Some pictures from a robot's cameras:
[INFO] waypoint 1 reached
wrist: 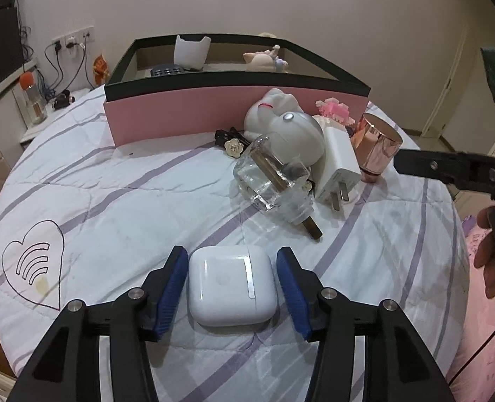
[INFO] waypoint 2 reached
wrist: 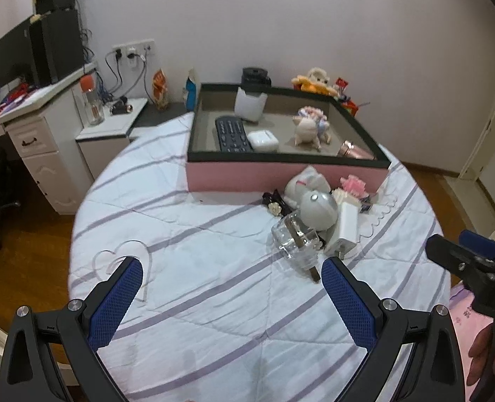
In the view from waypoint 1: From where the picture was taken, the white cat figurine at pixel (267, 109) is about 0.16m away.
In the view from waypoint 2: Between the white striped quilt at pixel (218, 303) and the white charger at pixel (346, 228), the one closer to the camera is the white striped quilt.
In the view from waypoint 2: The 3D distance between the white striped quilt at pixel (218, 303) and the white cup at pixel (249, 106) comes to 0.31m.
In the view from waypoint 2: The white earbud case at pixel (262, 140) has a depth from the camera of 0.31m.
